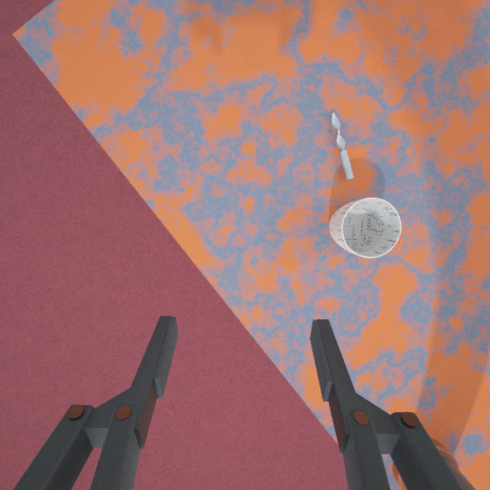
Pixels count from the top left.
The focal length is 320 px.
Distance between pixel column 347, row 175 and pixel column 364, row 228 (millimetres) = 76
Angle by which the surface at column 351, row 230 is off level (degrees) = 0
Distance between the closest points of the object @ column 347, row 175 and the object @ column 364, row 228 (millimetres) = 32
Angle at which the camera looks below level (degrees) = 85
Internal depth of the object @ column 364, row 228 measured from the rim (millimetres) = 64
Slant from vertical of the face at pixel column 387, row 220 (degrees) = 4
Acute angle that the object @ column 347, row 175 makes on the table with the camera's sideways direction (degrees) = 74
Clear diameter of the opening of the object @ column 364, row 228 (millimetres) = 68
